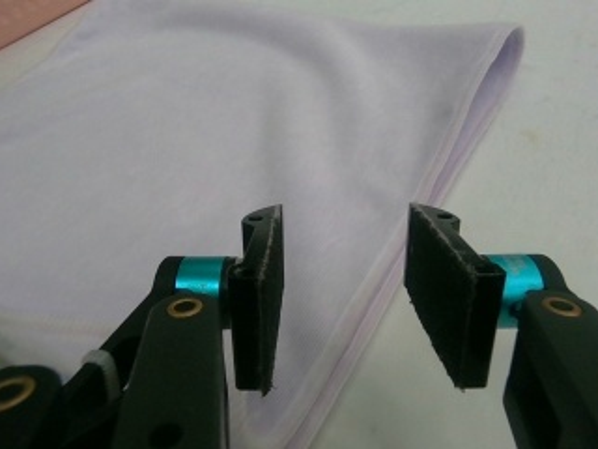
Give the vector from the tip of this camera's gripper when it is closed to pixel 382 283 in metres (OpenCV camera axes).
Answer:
(0.023, 0.017, 0.052)

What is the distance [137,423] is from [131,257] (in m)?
0.163

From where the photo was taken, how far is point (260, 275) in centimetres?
7.4

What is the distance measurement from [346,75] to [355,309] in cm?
17.0

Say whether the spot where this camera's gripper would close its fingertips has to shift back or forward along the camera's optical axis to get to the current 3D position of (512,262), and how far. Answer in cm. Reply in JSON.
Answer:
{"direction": "back", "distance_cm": 3.4}

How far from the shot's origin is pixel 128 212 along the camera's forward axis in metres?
0.220

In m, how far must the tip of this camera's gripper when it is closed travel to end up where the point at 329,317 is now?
0.055

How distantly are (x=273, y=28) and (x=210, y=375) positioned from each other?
12.97 inches

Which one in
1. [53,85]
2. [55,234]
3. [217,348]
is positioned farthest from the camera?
[53,85]

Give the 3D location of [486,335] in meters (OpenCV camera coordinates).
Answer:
(0.034, 0.020, 0.072)

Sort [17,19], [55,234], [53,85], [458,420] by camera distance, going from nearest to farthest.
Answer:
[458,420], [55,234], [53,85], [17,19]

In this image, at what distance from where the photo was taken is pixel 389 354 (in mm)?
145

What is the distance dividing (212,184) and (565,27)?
0.246 metres

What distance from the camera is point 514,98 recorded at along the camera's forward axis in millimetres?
222

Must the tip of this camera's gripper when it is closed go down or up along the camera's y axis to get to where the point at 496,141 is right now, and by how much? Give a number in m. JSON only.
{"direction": "up", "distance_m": 0.048}

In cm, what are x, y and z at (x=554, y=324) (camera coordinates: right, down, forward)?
(4.0, 1.6, 6.3)

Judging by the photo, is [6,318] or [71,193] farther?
[71,193]

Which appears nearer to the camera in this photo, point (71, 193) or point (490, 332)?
point (490, 332)

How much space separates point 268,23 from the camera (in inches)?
13.37

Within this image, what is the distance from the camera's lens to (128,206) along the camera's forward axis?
0.223m

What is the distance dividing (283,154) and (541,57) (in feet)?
0.551

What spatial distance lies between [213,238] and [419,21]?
22.5 cm

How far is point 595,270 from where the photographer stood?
0.496ft

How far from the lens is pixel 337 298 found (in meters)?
0.163

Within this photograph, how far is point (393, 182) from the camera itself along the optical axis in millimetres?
198

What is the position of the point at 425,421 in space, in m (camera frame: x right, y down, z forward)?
(0.041, 0.063, 0.129)

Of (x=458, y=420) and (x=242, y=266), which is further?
(x=458, y=420)
